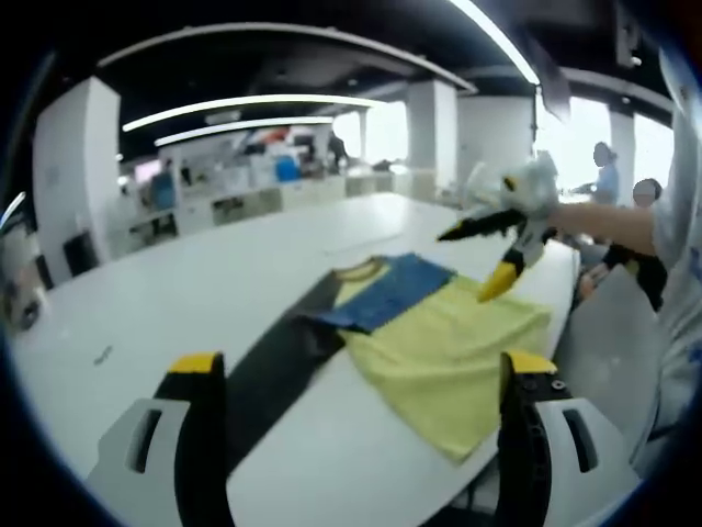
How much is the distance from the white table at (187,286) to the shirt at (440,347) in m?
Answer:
0.60
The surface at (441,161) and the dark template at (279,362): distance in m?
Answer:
4.77
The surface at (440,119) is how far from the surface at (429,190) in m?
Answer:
1.61
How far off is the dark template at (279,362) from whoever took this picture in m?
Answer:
0.30
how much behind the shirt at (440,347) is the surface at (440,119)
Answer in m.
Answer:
3.54
